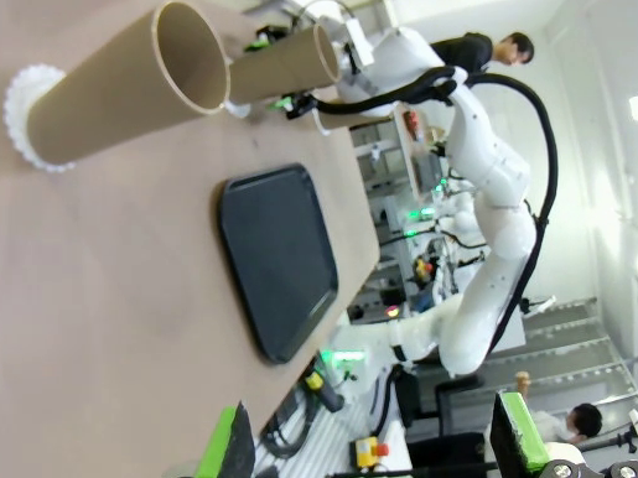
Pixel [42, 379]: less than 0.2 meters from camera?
nope
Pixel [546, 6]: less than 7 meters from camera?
yep
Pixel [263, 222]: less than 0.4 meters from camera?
nope
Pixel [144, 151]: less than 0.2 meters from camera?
nope
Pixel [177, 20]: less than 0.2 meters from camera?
nope
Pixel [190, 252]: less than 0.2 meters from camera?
nope
